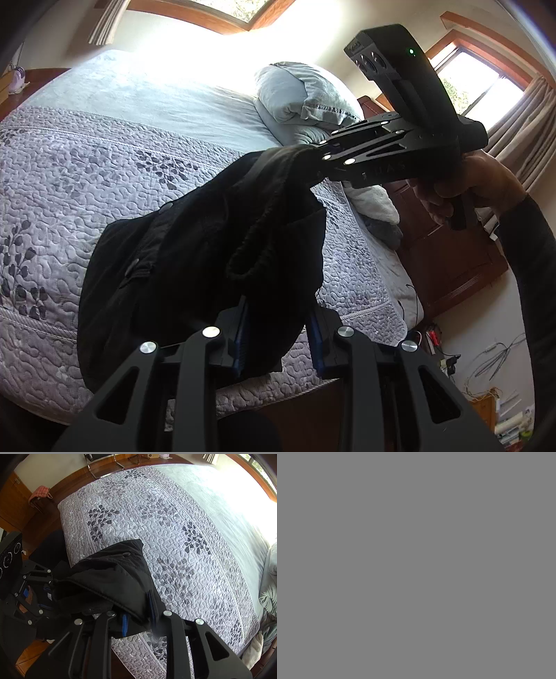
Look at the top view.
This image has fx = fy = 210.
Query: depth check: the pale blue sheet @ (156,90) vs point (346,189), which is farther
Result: point (346,189)
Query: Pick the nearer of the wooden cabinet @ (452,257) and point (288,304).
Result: point (288,304)
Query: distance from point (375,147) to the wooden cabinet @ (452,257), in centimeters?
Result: 122.8 centimeters
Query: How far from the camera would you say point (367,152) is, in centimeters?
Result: 12.4 centimeters
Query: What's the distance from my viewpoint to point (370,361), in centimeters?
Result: 6.0 centimeters
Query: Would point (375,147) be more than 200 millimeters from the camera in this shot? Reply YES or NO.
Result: NO
